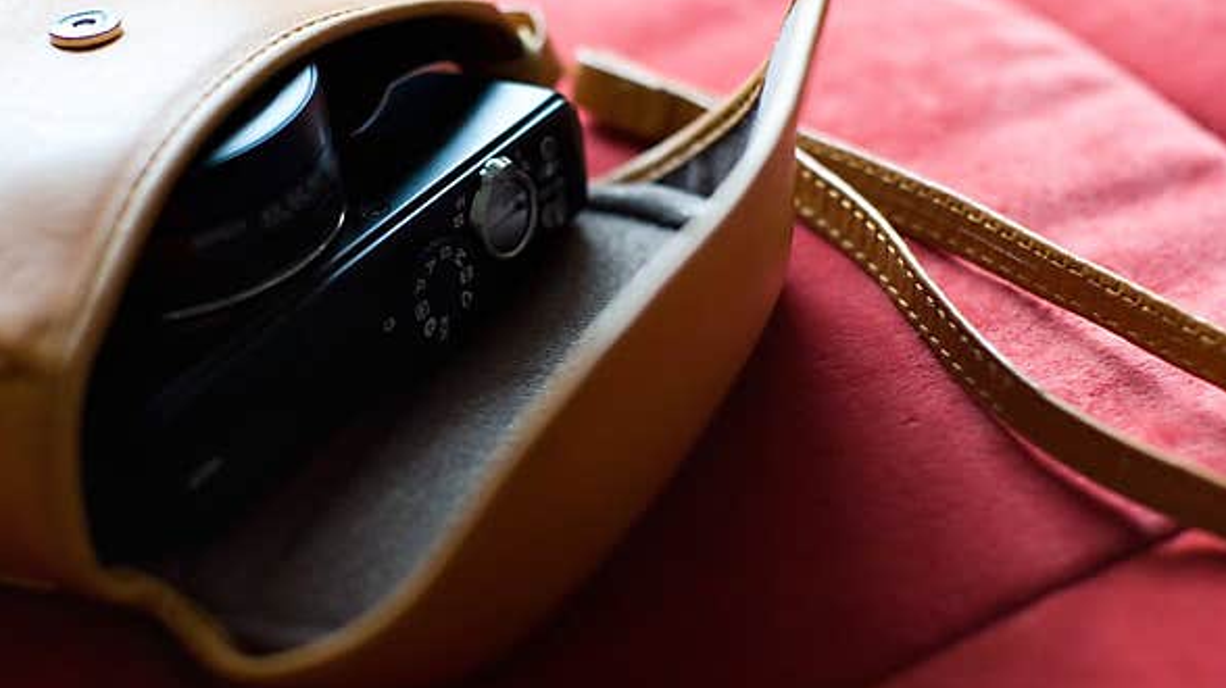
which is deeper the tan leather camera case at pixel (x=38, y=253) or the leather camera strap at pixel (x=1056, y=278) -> The leather camera strap
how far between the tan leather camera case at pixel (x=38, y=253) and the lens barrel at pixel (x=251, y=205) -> 1.4 in
